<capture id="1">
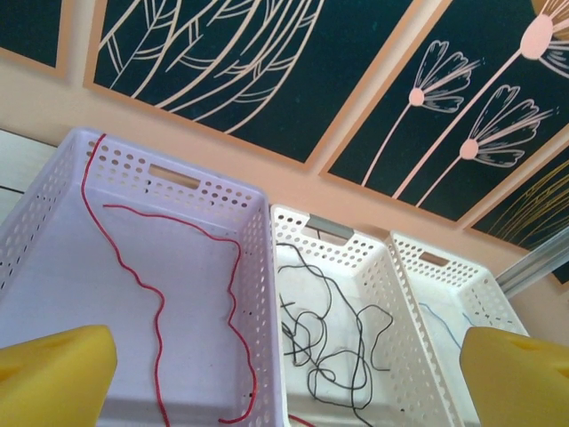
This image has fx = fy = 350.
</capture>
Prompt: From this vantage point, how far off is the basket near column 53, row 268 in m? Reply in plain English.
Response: Around 0.365 m.

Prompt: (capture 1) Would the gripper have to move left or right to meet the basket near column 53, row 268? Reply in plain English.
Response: Going by the photo, left.

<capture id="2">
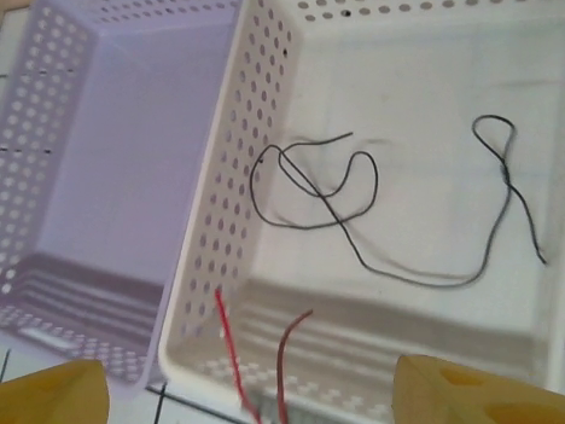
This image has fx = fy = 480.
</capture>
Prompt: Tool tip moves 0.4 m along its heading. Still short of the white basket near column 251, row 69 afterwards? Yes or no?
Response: no

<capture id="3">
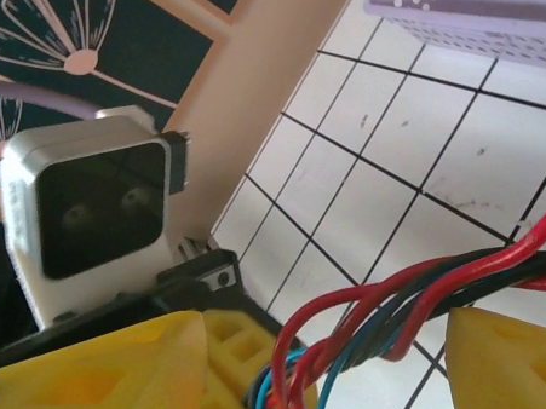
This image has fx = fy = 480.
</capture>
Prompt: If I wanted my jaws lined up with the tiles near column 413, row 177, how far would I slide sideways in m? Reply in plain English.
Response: 0.084 m to the right.

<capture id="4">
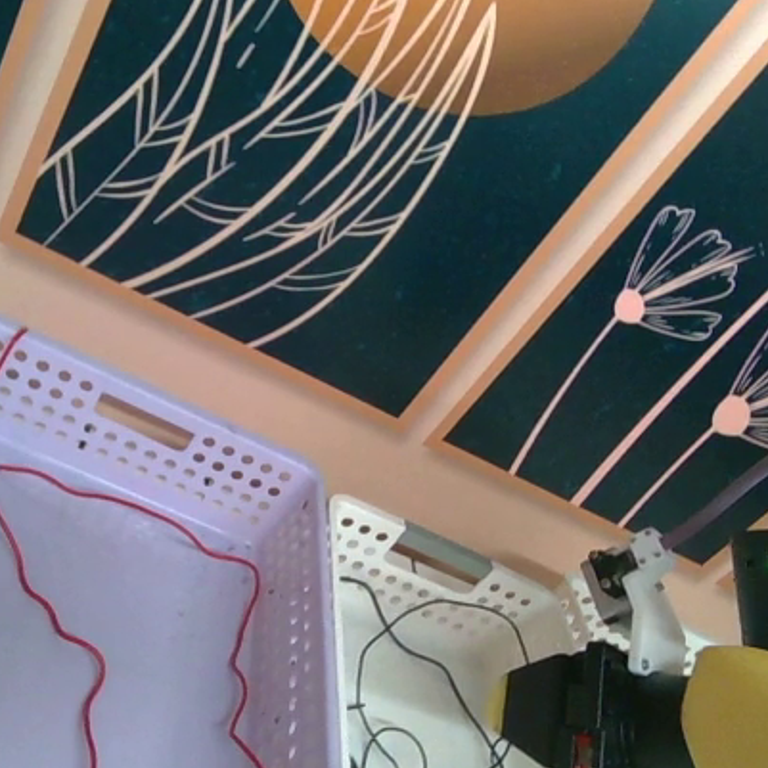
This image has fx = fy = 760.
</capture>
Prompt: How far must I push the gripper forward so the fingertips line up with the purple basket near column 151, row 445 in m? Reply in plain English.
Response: The purple basket near column 151, row 445: 0.379 m.

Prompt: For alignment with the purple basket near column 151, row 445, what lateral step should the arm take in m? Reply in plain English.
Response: From here, 0.104 m to the left.

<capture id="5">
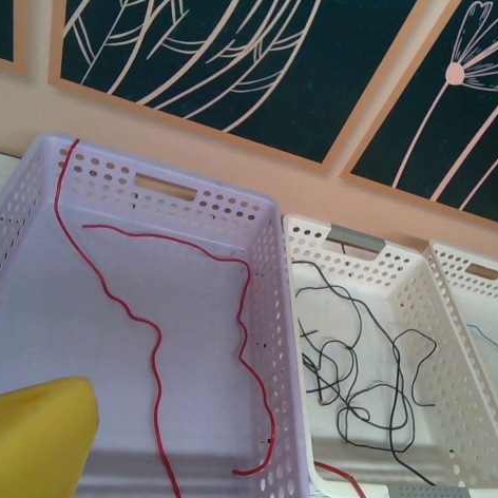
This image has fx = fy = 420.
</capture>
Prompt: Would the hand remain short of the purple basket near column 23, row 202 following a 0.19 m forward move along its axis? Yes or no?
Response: yes

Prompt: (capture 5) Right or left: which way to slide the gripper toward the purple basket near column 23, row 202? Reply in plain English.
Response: For the purple basket near column 23, row 202, it's left.

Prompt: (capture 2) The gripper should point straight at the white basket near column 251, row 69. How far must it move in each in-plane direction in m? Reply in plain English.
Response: 0.006 m to the right and 0.007 m up, roughly.

